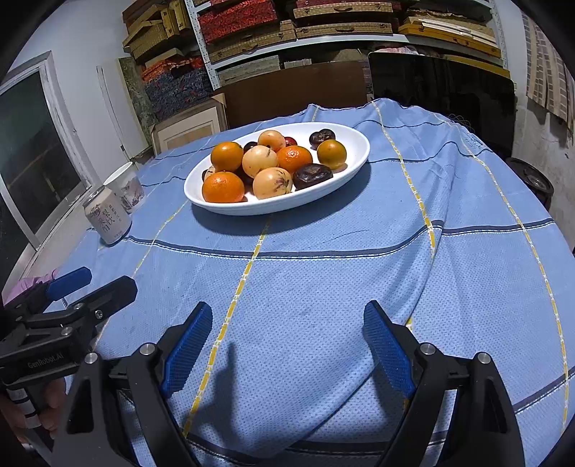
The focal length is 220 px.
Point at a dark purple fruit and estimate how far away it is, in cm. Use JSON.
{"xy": [308, 175], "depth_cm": 22.0}
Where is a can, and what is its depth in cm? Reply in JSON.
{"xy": [104, 211], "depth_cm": 25.7}
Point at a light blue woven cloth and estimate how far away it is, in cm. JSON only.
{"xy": [294, 391], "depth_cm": 11.3}
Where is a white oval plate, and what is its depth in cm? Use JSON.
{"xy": [356, 143], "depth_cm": 27.7}
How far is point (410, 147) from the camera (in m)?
0.289
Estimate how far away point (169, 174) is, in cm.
43.8
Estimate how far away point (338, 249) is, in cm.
18.4
